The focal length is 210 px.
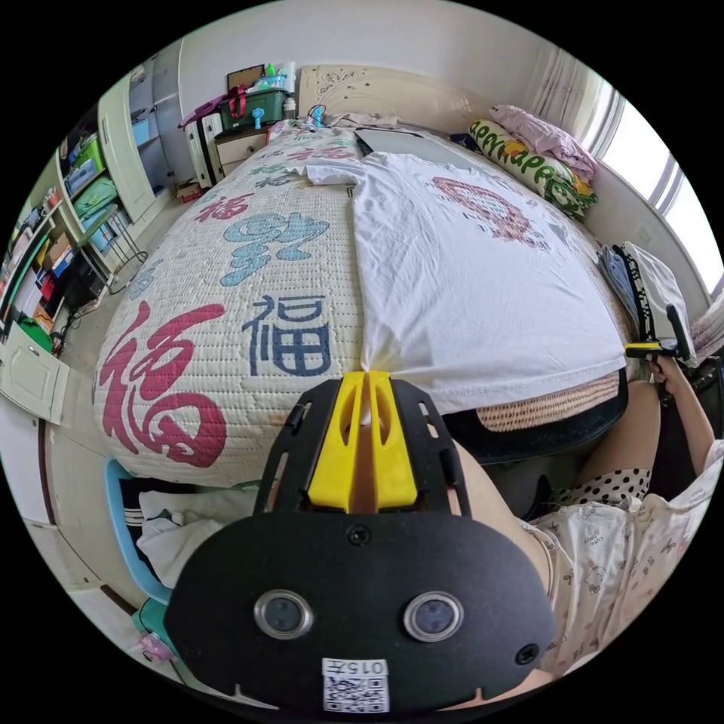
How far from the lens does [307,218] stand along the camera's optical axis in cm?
38.2

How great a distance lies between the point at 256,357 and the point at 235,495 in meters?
0.448

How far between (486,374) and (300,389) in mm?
238

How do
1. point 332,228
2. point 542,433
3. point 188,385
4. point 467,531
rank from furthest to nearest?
point 332,228
point 542,433
point 188,385
point 467,531

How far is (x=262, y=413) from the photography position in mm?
226

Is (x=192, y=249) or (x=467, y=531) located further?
(x=192, y=249)

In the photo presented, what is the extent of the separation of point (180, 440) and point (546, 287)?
72.2 cm

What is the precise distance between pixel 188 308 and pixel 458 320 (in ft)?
1.316

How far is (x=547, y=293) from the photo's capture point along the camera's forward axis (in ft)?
1.134

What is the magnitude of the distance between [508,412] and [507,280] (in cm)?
25.7

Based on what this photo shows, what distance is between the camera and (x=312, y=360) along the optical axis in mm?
245

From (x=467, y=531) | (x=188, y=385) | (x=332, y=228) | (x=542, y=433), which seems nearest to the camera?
(x=467, y=531)

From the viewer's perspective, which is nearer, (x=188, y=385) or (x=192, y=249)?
(x=188, y=385)

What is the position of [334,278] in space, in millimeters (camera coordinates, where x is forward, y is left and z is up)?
(307, 46, 138)

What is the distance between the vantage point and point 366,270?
0.312m

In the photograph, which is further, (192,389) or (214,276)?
(214,276)

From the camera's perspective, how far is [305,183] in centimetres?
45.2

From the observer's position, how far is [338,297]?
28.8 centimetres

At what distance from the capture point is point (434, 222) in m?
0.387

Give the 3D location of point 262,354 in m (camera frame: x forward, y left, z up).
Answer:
(0.240, 0.123, 0.018)

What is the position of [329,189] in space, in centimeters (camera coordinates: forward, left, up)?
(44.0, 9.4, 47.5)

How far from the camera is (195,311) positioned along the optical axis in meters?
0.245

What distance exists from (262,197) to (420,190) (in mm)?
434
